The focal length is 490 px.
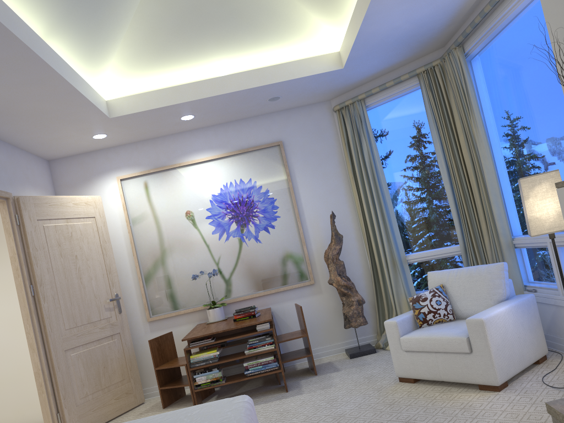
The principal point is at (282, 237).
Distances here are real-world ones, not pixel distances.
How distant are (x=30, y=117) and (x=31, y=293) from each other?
137cm

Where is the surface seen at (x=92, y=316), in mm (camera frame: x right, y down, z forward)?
(-1676, 700, 4309)

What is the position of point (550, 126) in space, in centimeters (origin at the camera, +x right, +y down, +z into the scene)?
(171, -71, 310)

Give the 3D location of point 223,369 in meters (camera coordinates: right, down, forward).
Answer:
(-0.57, 1.30, 4.80)

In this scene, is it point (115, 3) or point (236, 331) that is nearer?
point (115, 3)

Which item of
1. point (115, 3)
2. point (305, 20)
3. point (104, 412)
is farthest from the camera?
point (104, 412)

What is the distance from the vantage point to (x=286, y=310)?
4844 millimetres

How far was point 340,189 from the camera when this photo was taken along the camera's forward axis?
4906 millimetres

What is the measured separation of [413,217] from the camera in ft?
15.1

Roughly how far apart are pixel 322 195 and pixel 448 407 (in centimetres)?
255

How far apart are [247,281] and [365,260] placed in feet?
3.92

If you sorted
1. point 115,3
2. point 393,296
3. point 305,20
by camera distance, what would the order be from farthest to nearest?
point 393,296
point 305,20
point 115,3

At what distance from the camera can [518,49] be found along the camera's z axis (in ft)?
10.7

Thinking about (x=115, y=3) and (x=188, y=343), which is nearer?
(x=115, y=3)

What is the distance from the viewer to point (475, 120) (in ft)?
12.5

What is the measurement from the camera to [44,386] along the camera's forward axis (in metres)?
3.83

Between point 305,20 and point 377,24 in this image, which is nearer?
point 377,24

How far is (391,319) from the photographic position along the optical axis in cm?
354

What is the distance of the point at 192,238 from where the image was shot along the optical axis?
4.83 meters

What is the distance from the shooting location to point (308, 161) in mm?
4911

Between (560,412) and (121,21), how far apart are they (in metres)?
3.63

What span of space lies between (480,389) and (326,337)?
1991mm

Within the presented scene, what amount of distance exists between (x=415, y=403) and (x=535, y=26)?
2459 millimetres
